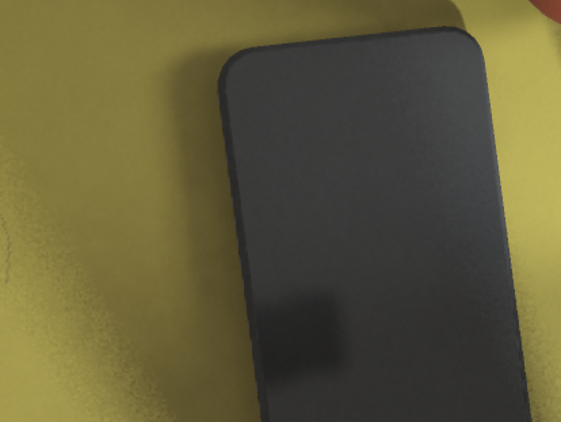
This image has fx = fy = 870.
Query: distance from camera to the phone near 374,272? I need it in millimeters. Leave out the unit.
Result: 231
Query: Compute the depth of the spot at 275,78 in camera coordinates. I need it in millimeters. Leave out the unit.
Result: 225
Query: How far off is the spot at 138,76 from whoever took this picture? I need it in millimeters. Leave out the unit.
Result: 230
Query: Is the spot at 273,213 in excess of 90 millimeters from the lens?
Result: yes
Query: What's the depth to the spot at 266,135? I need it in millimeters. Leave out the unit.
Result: 226
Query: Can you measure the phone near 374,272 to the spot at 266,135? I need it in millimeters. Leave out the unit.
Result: 46
